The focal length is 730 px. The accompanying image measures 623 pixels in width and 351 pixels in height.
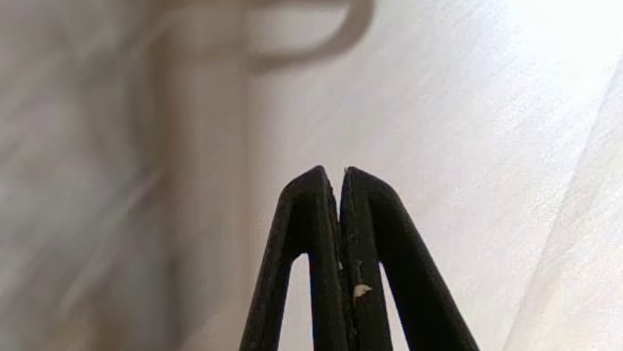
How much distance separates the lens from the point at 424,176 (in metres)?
0.300

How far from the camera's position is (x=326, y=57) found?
10.71 inches

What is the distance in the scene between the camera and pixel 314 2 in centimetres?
26.3

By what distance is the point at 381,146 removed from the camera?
0.291 metres
